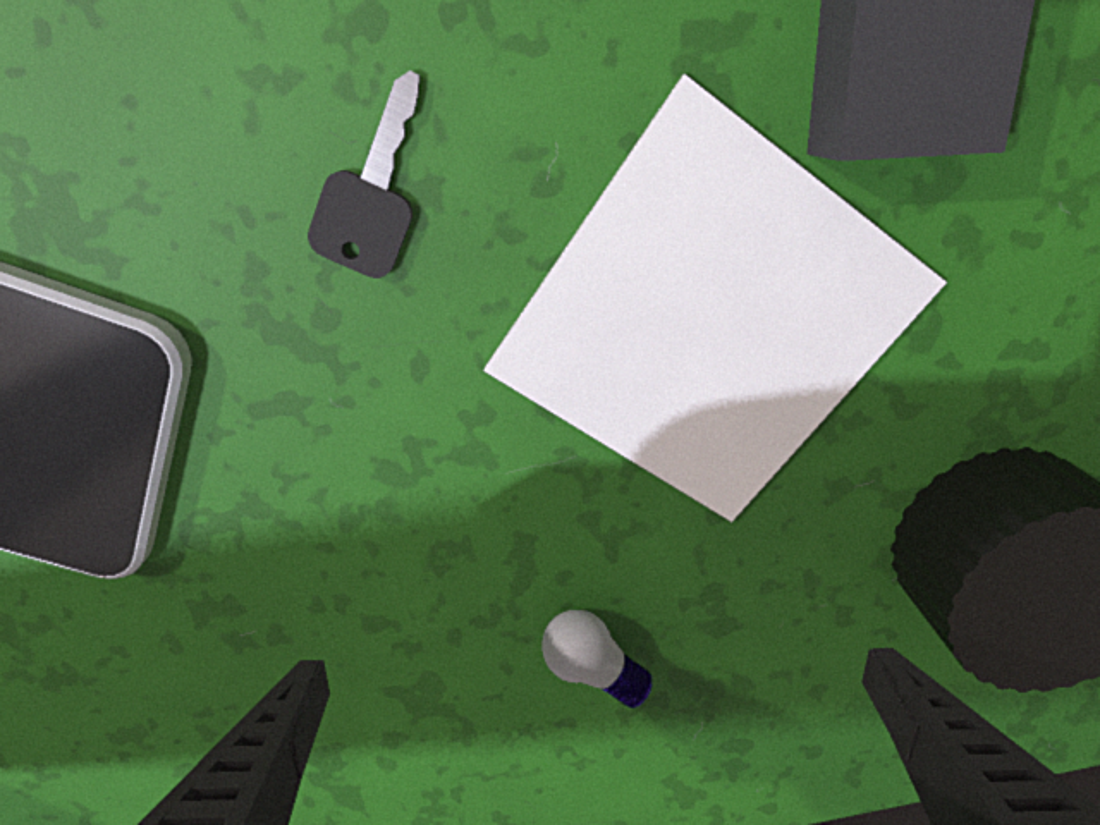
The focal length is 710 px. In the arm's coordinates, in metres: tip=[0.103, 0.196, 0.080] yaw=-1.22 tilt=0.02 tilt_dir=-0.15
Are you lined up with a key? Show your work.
Key: at (368, 196)
Going straight down, the gripper lands at: (580, 527)
Gap right in the image: about -0.046 m
Gap up in the image: about 0.088 m
Image right, in the arm's axes = (cos(yaw), sin(yaw)) = (cos(-1.22), sin(-1.22)) = (0.344, -0.939)
Image up, in the arm's axes = (-sin(yaw), cos(yaw)) = (0.939, 0.344)
Move = gap right * image right + gap up * image up = -0.046 * (0.344, -0.939) + 0.088 * (0.939, 0.344) = (0.067, 0.073) m
Target = tip + move = (0.103, 0.196) + (0.067, 0.073) = (0.170, 0.269) m
Length of the move = sqrt(0.067^2 + 0.073^2) = 0.099 m
Lined up (within 0.02 m)? 0.099 >= 0.02, so no
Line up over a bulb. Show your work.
Bulb: at (593, 657)
Going straight down, the gripper lands at: (580, 527)
Gap right in the image: about 0.002 m
Gap up in the image: about -0.029 m
Image right, in the arm's axes = (cos(yaw), sin(yaw)) = (cos(-1.22), sin(-1.22)) = (0.344, -0.939)
Image up, in the arm's axes = (-sin(yaw), cos(yaw)) = (0.939, 0.344)
Move = gap right * image right + gap up * image up = 0.002 * (0.344, -0.939) + (-0.029) * (0.939, 0.344) = (-0.027, -0.012) m
Target = tip + move = (0.103, 0.196) + (-0.027, -0.012) = (0.076, 0.184) m
Length of the move = sqrt((-0.027)^2 + (-0.012)^2) = 0.030 m
Lined up already (within 0.02 m)? 0.030 >= 0.02, so no
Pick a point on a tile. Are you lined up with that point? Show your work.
Tile: at (710, 306)
Going straight down, the gripper lands at: (580, 527)
Gap right in the image: about 0.030 m
Gap up in the image: about 0.061 m
Image right, in the arm's axes = (cos(yaw), sin(yaw)) = (cos(-1.22), sin(-1.22)) = (0.344, -0.939)
Image up, in the arm's axes = (-sin(yaw), cos(yaw)) = (0.939, 0.344)
Move = gap right * image right + gap up * image up = 0.030 * (0.344, -0.939) + 0.061 * (0.939, 0.344) = (0.068, -0.007) m
Target = tip + move = (0.103, 0.196) + (0.068, -0.007) = (0.171, 0.189) m
Length of the move = sqrt(0.068^2 + (-0.007)^2) = 0.068 m
Lined up (within 0.02 m)? 0.068 >= 0.02, so no
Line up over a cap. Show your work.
Cap: at (1008, 568)
Going straight down, the gripper lands at: (580, 527)
Gap right in the image: about 0.098 m
Gap up in the image: about 0.006 m (measured in the arm's xy plane; from this camera angle, the point appears below the landing spot)
Image right, in the arm's axes = (cos(yaw), sin(yaw)) = (cos(-1.22), sin(-1.22)) = (0.344, -0.939)
Image up, in the arm's axes = (-sin(yaw), cos(yaw)) = (0.939, 0.344)
Move = gap right * image right + gap up * image up = 0.098 * (0.344, -0.939) + 0.006 * (0.939, 0.344) = (0.039, -0.090) m
Target = tip + move = (0.103, 0.196) + (0.039, -0.090) = (0.142, 0.106) m
Length of the move = sqrt(0.039^2 + (-0.090)^2) = 0.098 m
Lined up already (within 0.02 m)? 0.098 >= 0.02, so no
